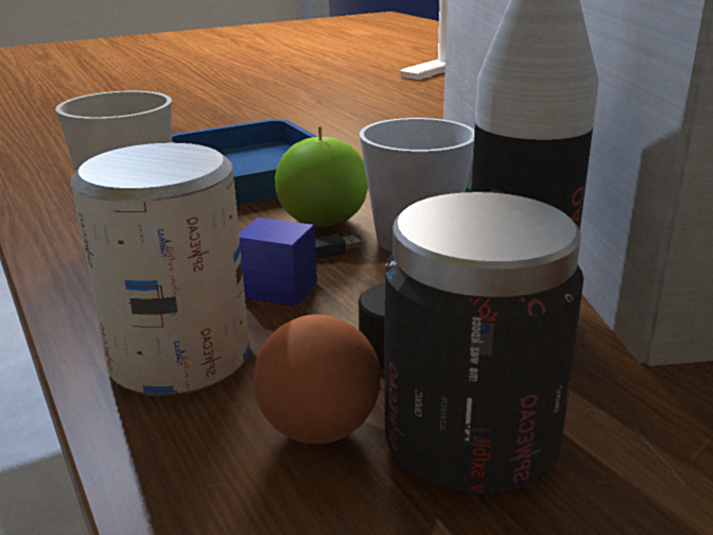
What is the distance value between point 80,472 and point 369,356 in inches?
5.31

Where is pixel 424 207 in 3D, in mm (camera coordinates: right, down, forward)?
(28, -25, 306)

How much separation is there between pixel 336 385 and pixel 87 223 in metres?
0.135

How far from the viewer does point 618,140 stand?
0.400m

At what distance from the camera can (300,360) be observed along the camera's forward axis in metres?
0.309

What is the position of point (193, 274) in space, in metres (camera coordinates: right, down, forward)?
(-0.075, 0.003, 0.344)

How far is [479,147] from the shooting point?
0.386 metres

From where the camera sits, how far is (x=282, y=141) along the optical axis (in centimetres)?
74.9

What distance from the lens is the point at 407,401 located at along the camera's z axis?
11.76 inches

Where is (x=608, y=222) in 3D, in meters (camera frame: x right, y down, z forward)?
(0.141, -0.025, 0.418)

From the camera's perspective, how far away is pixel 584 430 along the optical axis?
0.344 m

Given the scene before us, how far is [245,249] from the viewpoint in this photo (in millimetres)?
446

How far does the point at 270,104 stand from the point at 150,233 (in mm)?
597

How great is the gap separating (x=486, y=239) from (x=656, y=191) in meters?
0.133

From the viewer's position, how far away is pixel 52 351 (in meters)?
0.411

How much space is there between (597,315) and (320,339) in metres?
0.199

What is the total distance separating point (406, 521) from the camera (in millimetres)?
295
